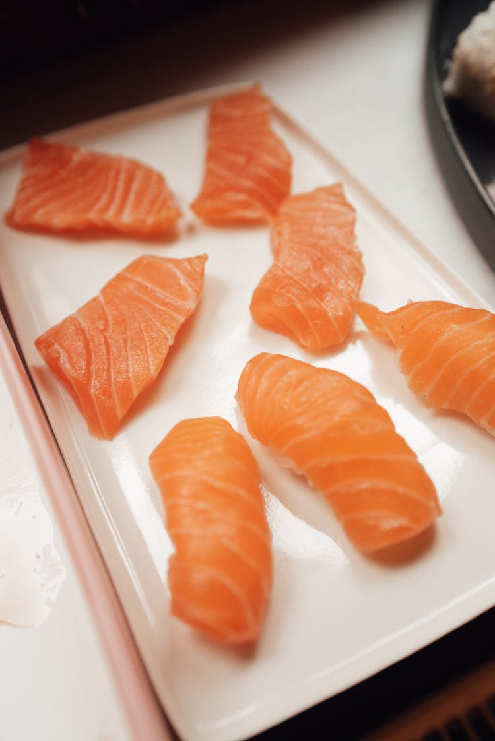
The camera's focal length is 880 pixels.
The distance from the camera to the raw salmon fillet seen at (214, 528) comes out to 233 mm.
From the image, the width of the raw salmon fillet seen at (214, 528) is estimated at 26 mm.
